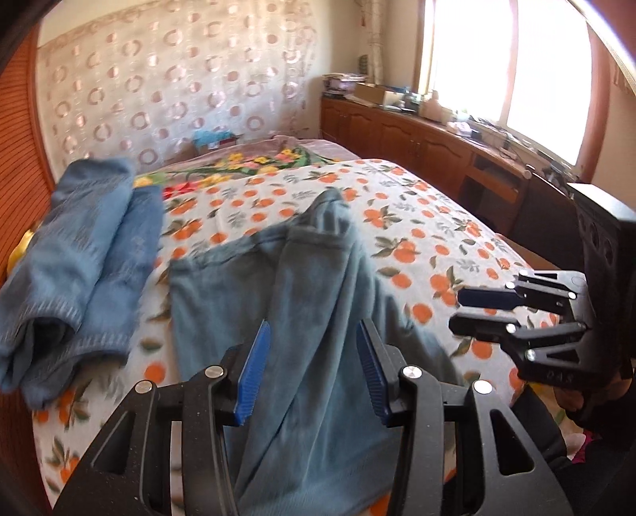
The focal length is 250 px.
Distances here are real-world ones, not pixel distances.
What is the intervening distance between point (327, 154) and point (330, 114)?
0.980 metres

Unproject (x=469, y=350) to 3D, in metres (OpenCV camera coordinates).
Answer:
(0.144, 0.076, 0.181)

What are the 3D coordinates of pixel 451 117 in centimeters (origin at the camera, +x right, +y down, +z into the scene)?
(92.6, -99.2, 120.2)

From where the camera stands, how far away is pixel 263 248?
0.243 metres

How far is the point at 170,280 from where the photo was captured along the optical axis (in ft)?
0.715

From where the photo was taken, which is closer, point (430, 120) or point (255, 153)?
point (255, 153)

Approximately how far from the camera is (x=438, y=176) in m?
1.250

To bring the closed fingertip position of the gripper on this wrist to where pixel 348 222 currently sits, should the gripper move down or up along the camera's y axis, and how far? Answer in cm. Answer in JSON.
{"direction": "up", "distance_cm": 7.9}

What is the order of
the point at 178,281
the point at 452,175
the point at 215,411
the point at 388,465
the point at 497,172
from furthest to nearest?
the point at 452,175, the point at 497,172, the point at 178,281, the point at 388,465, the point at 215,411

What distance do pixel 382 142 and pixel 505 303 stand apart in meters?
1.685

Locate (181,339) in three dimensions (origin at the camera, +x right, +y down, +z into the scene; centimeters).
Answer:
(-10.9, 6.1, 17.7)

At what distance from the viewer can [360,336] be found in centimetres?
10.5

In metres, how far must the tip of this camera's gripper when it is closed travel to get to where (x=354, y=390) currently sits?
0.062

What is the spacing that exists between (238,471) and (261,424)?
0.127ft

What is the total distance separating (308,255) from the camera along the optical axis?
0.212 metres

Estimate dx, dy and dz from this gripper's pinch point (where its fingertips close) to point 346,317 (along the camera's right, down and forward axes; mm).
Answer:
(25, 1, 42)

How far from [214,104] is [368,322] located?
204.7 cm

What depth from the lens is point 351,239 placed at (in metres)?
0.223

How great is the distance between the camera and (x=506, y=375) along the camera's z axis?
0.158 meters

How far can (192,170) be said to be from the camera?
1.018 metres

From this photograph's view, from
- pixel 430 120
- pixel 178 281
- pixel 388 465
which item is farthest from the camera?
pixel 430 120

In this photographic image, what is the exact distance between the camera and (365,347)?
95mm

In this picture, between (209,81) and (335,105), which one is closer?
(209,81)

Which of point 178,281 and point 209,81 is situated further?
point 209,81

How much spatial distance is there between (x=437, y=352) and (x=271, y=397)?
0.368ft

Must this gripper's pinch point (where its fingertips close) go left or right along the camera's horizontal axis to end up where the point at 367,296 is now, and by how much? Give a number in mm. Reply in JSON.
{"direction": "right", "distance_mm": 43}

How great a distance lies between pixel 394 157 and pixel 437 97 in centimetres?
57.6
